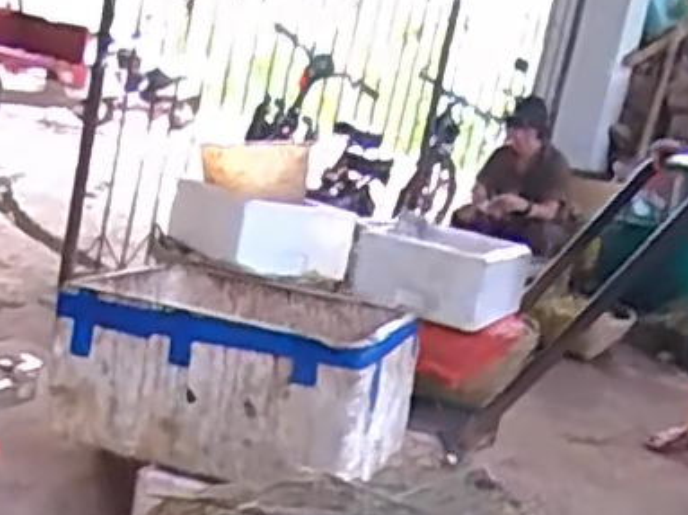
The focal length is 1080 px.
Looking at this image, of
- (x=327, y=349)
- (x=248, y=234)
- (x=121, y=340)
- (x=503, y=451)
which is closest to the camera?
(x=327, y=349)

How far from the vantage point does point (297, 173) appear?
282.7cm

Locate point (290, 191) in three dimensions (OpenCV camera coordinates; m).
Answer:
(-0.145, -0.177, 2.861)

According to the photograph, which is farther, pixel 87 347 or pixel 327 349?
pixel 87 347

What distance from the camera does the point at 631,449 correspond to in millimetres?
2813

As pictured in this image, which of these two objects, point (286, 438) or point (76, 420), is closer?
point (286, 438)

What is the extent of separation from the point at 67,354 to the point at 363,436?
524 millimetres

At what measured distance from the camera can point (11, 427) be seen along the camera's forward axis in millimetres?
2099

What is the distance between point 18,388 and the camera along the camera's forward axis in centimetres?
155.0

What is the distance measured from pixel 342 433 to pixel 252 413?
14.5 centimetres

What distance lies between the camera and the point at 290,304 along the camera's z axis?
2.091 m

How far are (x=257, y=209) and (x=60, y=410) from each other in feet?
2.484

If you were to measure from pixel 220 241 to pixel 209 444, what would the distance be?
95.2 centimetres

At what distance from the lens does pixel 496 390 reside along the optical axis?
2.297m

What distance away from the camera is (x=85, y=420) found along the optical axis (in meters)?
1.858

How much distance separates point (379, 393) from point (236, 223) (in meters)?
0.931

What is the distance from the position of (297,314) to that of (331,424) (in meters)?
0.441

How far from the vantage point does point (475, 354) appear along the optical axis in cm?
227.2

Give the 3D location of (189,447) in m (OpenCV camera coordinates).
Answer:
(-0.253, 0.311, 1.752)

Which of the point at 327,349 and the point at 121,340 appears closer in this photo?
the point at 327,349

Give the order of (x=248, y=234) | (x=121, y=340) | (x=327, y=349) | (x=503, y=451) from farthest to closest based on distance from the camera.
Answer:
(x=503, y=451) > (x=248, y=234) > (x=121, y=340) > (x=327, y=349)

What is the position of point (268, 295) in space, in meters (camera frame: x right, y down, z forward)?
(-0.148, 0.073, 2.089)

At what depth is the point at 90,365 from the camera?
181.4 cm
